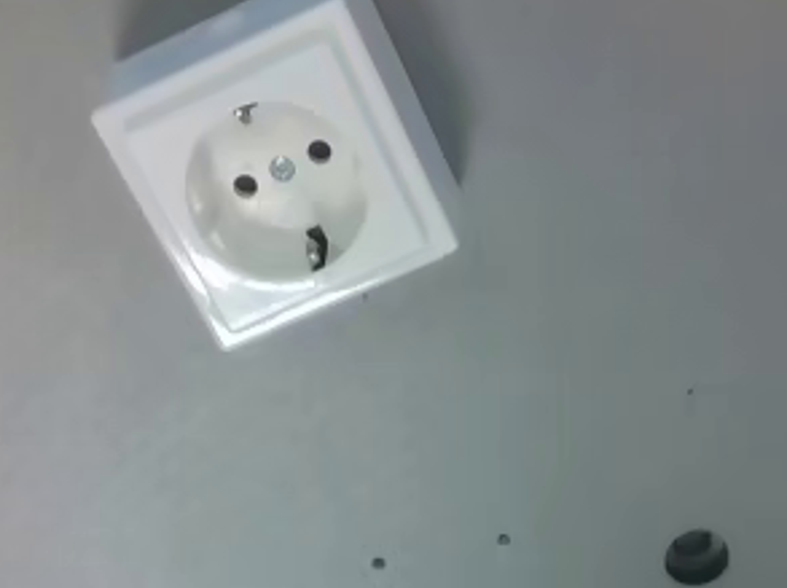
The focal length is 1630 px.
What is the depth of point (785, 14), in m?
0.390
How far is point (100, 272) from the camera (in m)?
0.414
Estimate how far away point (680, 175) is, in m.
0.407
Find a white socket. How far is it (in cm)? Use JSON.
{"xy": [272, 146], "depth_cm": 36.5}
